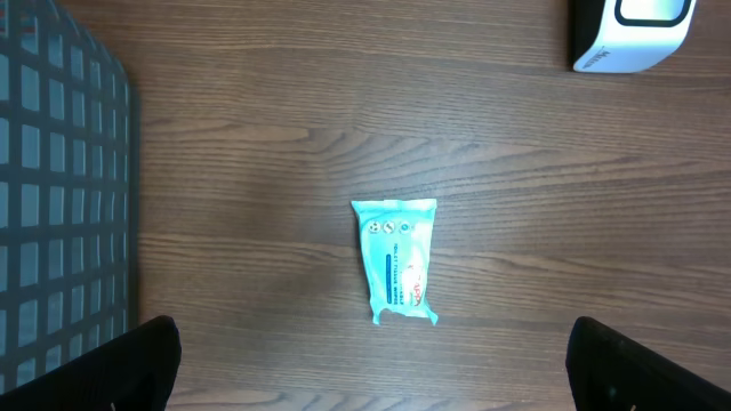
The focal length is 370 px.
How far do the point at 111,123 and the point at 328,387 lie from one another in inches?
13.13

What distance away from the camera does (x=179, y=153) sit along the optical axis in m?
0.40

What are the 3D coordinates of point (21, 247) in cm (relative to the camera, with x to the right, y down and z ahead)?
(-20.7, 2.4, 22.0)

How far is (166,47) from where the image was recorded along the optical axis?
15.62 inches

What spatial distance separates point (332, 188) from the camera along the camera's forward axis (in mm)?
401

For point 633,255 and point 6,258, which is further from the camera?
point 633,255

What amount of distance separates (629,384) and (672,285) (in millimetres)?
464

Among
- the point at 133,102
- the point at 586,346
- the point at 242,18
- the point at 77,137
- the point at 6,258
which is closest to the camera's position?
the point at 586,346

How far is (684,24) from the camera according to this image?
0.35 m

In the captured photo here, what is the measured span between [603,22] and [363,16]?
0.783 ft

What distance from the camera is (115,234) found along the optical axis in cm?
33.3

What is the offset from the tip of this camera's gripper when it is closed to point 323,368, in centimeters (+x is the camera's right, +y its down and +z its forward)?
(-4.6, 14.0, 30.3)

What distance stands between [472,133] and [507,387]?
284 millimetres

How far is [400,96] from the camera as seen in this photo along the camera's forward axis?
0.41 meters

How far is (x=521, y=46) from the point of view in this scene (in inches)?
16.25

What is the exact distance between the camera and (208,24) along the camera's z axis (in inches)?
15.71

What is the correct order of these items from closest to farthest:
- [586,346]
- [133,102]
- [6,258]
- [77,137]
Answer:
1. [586,346]
2. [6,258]
3. [77,137]
4. [133,102]

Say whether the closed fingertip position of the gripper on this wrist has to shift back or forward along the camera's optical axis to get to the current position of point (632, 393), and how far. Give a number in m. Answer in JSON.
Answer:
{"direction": "back", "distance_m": 0.030}

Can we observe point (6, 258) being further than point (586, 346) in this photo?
Yes

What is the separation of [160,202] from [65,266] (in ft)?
0.47

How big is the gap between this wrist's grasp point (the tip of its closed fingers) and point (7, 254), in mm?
236

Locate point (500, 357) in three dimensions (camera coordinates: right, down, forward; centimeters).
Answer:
(14.7, 16.6, 40.7)

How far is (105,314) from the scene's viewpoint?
0.31m

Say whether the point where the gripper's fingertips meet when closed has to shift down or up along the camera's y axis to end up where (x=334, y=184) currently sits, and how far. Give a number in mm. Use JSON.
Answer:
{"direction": "up", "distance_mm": 58}

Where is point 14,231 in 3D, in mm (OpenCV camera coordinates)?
(-207, 14, 215)

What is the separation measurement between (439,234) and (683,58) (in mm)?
348
